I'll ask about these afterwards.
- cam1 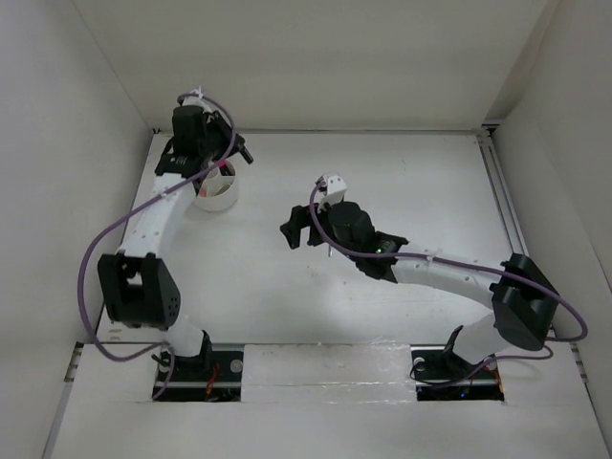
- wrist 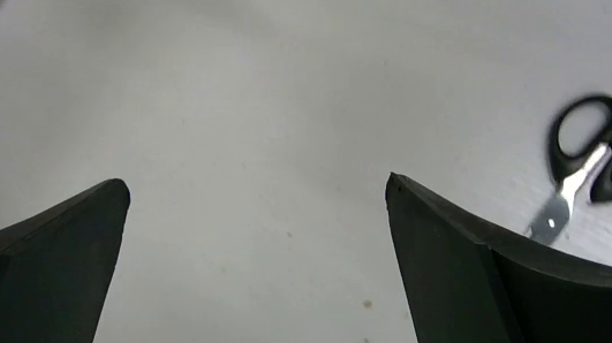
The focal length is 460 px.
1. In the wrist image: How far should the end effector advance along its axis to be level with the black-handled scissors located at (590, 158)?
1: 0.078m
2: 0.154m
1: 0.078m
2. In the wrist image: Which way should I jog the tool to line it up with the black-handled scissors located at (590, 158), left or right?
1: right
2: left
1: right
